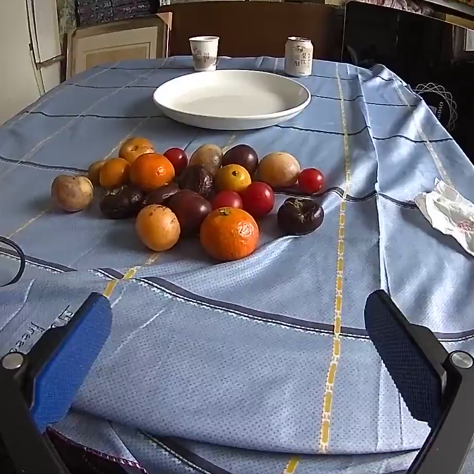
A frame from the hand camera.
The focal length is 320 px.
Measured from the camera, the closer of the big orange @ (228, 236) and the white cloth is the big orange.
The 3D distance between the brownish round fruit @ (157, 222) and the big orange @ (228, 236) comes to 2.3 in.
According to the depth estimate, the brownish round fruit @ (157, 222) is 9.6 in from the camera.
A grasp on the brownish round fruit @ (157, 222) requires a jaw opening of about 1.4 in.
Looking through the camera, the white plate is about 21.6 in away.
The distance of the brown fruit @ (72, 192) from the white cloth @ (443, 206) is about 15.6 in.
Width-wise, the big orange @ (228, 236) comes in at 1.8 in.
